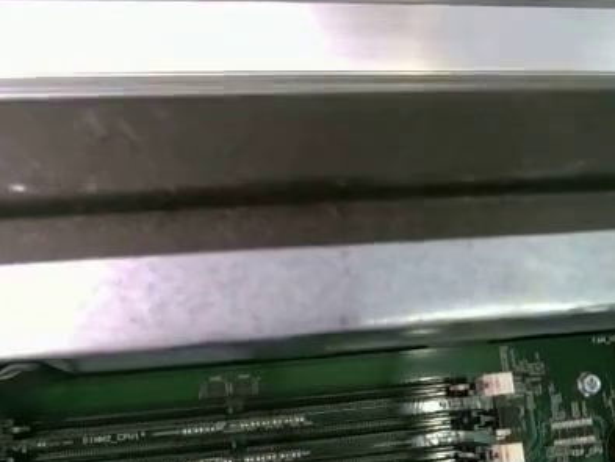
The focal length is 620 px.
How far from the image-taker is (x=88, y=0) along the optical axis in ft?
0.776

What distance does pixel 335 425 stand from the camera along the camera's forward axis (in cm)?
18.5

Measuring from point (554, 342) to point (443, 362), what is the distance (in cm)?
4.1

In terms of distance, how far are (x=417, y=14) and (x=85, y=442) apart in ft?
0.659

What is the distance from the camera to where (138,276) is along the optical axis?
0.043 m

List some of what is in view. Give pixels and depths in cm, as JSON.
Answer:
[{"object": "case wall", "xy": [299, 301], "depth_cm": 4.5}]

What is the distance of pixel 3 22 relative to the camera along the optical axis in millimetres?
229

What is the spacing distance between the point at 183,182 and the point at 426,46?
0.228 m

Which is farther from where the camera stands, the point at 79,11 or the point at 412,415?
the point at 79,11

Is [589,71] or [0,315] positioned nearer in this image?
[0,315]

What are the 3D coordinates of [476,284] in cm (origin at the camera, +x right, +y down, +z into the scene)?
(1.3, 0.4, 4.7)

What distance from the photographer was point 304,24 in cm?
24.8

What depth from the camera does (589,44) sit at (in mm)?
266

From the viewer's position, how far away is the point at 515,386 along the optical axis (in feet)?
0.657

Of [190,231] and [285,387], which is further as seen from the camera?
[285,387]

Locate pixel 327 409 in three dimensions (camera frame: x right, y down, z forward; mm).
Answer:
(6, 55, 187)

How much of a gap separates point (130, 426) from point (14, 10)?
0.518 ft

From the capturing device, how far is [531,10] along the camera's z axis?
0.266 meters
